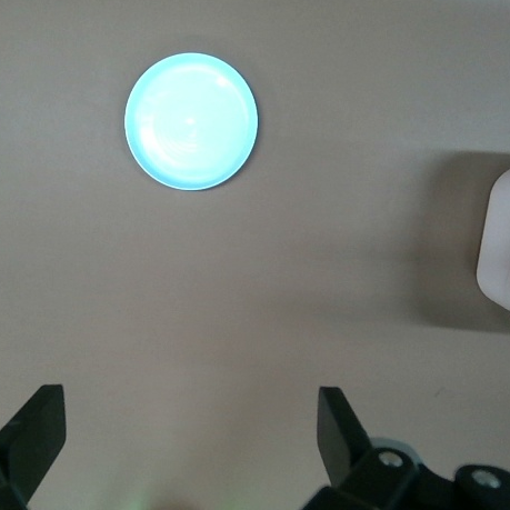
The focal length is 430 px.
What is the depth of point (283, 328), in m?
0.654
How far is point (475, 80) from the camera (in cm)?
58.6
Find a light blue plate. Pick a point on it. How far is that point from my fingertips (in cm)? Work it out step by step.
Where the fingertips would meet: at (190, 410), depth ≈ 16.4 cm
Light blue plate: at (190, 109), depth ≈ 60.6 cm
Forward = object depth - fingertip depth = 60.6 - 16.4 = 44.2 cm
Right of the fingertips ≈ -2.8 cm
Down from the fingertips ≈ -25.8 cm
Distance = √(forward² + right² + down²) = √(44.2² + (-2.8)² + (-25.8)²) = 51.3 cm
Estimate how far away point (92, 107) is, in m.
0.620
